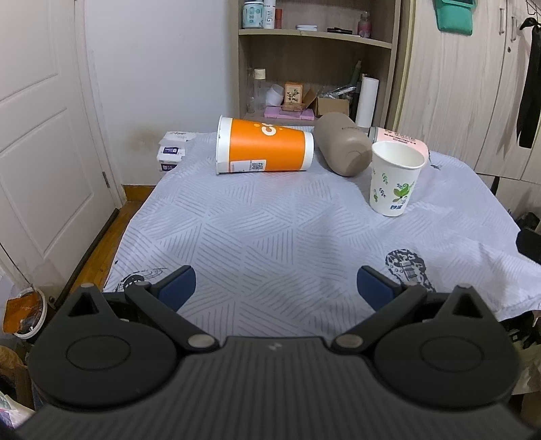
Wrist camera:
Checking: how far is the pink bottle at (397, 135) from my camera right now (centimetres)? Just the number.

39.2

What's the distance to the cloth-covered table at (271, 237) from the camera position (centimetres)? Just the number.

27.3

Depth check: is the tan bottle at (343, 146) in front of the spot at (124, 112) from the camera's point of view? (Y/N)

Y

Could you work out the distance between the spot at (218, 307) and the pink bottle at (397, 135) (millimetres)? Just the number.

389

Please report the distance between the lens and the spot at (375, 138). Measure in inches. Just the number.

15.7

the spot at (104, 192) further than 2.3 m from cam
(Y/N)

N

